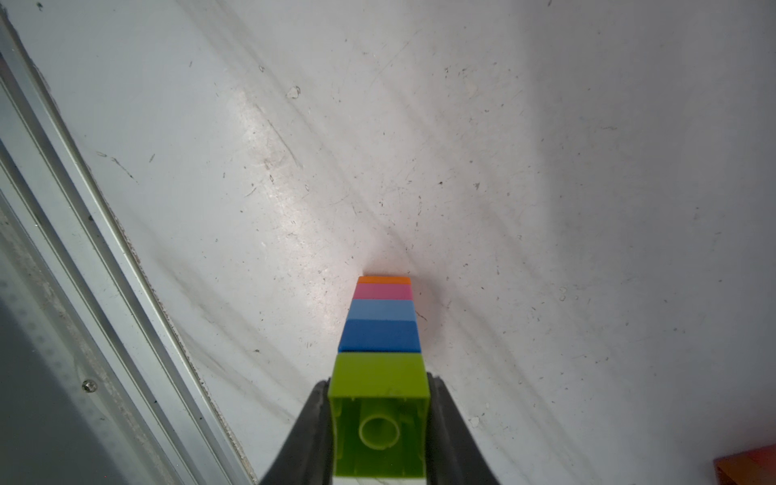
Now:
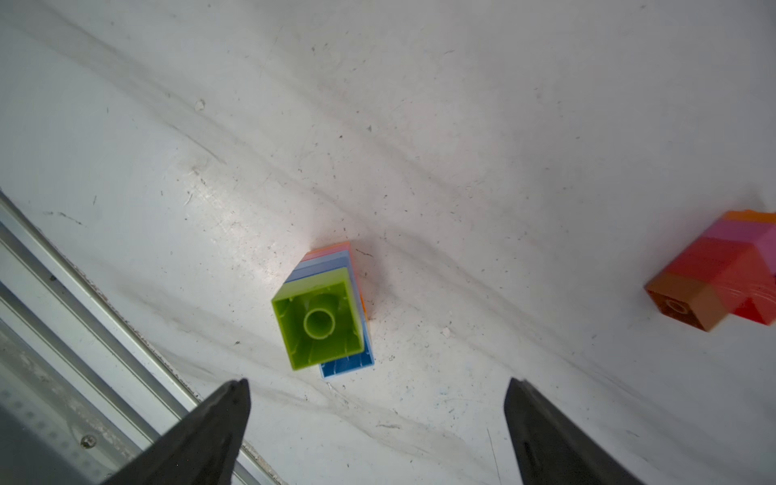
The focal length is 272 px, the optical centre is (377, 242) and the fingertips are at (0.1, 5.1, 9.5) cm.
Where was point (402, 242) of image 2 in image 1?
[465, 318]
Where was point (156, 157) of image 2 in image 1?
[229, 134]
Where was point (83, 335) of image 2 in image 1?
[108, 286]
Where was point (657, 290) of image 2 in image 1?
[729, 473]
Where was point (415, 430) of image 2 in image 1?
out of view
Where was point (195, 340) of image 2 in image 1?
[216, 332]
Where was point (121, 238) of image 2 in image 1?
[169, 206]
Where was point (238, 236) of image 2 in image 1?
[291, 248]
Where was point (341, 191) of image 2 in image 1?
[418, 242]
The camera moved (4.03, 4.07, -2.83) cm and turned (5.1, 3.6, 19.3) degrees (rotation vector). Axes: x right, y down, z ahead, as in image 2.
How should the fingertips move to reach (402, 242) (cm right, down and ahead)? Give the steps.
Same point in image 1: (465, 318)
Lens distortion: small
With the camera's turn undone = (465, 318) rotated by (-5.1, -3.6, -19.3) degrees = (473, 311)
Parallax in x = 473 − 402 = 71 px
Pixels from centre = 473 − 377 = 96 px
Depth = (focal length × move right − pixels from centre × move ahead) / parallax = (272 × 4.03 − 96 × (-2.83)) / 71 = (1096.16 − (-271.68)) / 71 = 1367.84 / 71 = 19.3 cm
Right of the camera = (x − centre x) × depth / focal length = (402 − 377) × 19.3 / 272 = 1.8 cm
Down from the camera = (y − centre y) × depth / focal length = (242 − 242) × 19.3 / 272 = 0.0 cm
From the fingertips = (right, down, depth) − fingertips = (1.8, 0.0, 19.3) − (0.1, 5.1, 9.5) = (1.7, -5.1, 9.8) cm
Would the fingertips close on that exact spot? no
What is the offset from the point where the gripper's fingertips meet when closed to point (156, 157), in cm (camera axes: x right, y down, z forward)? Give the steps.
Same point in image 1: (229, 134)
Lens distortion: small
With the camera's turn undone = (229, 134) rotated by (-5.1, -3.6, -19.3) degrees = (186, 215)
Parallax in y = 215 − 157 = 58 px
Pixels from centre = 215 − 242 = -27 px
Depth = (focal length × move down − pixels from centre × move ahead) / parallax = (272 × 4.07 − (-27) × (-2.83)) / 58 = (1107.04 − 76.41) / 58 = 1030.63 / 58 = 17.8 cm
Right of the camera ≈ -14.5 cm
Down from the camera ≈ -5.2 cm
From the fingertips = (right, down, depth) − fingertips = (-14.5, -5.2, 17.8) − (0.1, 5.1, 9.5) = (-14.6, -10.3, 8.3) cm
Would the fingertips close on that exact spot? no
